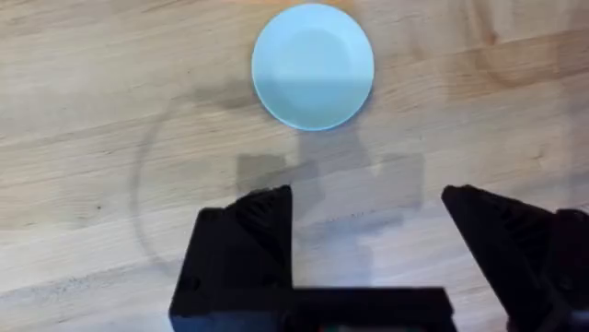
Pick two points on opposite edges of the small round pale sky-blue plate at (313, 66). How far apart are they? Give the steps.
Real size ≈ 11.5 cm
Opposite edges: (250, 67), (374, 67)
Size in the image = 374 - 250 = 124 px
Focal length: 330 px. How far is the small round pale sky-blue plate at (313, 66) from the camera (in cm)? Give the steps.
Distance from the camera = focal length · real size / size in the image = 330 · 11.5 / 124 = 30.6 cm
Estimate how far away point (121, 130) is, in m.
0.318
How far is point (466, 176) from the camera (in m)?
0.345
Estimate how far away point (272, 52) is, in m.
0.311
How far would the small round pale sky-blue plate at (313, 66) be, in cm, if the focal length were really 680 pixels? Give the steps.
Distance from the camera = focal length · real size / size in the image = 680 · 11.5 / 124 = 63.1 cm
